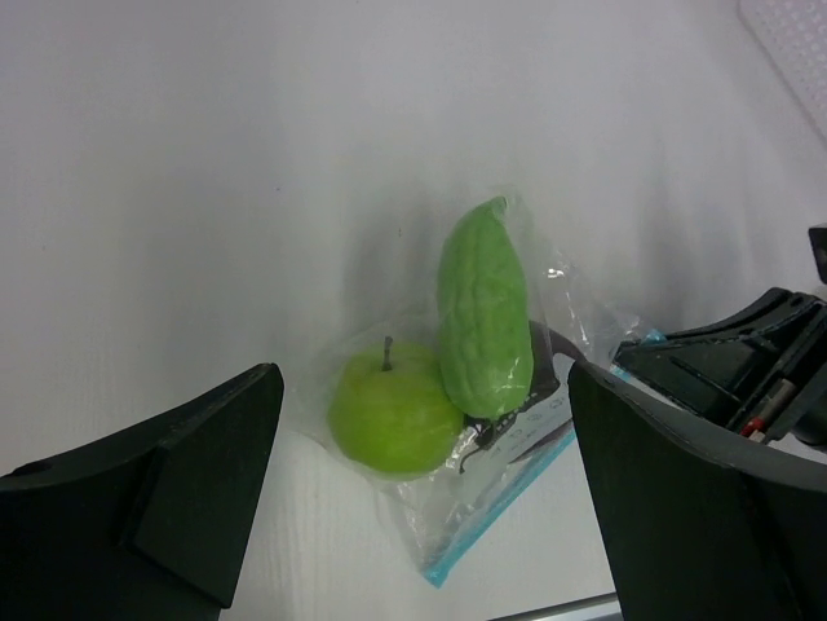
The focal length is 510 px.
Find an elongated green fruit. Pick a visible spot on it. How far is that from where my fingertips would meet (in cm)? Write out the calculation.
Where the fingertips would meet: pixel (423, 376), depth ≈ 14.9 cm
Elongated green fruit: pixel (486, 361), depth ≈ 25.0 cm
Ahead = object depth - fingertip depth = 25.0 - 14.9 = 10.1 cm
Right of the fingertips ≈ 3.2 cm
Down from the fingertips ≈ 0.6 cm
Total distance = sqrt(ahead^2 + right^2 + down^2) = sqrt(10.1^2 + 3.2^2 + 0.6^2) = 10.6 cm
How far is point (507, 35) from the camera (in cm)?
38.6
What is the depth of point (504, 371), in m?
0.25
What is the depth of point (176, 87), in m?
0.31
